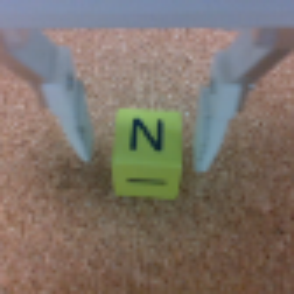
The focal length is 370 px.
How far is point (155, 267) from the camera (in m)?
0.182
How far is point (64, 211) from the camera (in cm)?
19.7
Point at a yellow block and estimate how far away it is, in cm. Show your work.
Position in the image: (148, 152)
Edge pixels: (147, 110), (147, 194)
Apparent size = 194 − 110 = 84 px
True size ≈ 4.4 cm
Depth = focal length × true size ÷ apparent size = 370 × 4.4 ÷ 84 = 19.4 cm
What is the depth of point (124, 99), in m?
0.241
